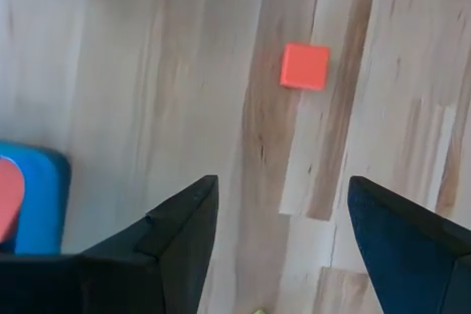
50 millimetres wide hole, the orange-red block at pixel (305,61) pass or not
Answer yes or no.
yes

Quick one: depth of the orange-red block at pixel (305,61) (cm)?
approximately 23.6 centimetres

